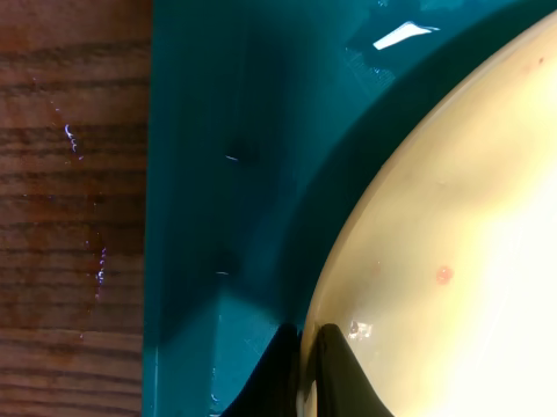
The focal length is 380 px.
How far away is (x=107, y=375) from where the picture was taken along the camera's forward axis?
0.11 metres

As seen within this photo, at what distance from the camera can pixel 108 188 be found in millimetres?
93

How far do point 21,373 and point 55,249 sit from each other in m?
0.04

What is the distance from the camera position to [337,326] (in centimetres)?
9.5

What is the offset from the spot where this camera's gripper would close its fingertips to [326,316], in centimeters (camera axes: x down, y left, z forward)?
(-0.6, -0.6, 0.1)

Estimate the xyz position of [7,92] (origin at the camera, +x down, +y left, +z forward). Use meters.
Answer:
(-0.025, 0.058, 0.086)

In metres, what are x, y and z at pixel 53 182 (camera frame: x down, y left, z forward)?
(-0.006, 0.053, 0.093)

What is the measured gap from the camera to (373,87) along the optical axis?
83 millimetres

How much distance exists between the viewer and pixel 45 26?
8.1cm

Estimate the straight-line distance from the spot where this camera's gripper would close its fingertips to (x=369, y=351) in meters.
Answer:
0.02

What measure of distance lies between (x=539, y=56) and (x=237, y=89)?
65mm

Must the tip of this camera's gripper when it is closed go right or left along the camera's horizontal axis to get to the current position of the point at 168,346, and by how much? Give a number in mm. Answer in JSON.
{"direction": "left", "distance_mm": 35}

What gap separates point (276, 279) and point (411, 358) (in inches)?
1.73

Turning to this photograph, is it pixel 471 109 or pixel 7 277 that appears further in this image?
pixel 7 277

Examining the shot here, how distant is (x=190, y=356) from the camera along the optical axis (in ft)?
0.34

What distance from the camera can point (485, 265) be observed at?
91 millimetres

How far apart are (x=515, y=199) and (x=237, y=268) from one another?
0.230ft

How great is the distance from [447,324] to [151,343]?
8.1 cm

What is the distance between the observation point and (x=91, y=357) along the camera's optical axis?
110 mm

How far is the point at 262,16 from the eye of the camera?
79 mm

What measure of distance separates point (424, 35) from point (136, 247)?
8.5 centimetres

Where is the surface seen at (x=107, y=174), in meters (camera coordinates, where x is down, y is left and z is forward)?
(-0.008, 0.040, 0.092)

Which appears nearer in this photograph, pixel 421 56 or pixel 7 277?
pixel 421 56

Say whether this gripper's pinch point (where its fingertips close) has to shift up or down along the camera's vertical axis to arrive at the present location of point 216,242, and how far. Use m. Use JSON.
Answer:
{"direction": "up", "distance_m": 0.025}
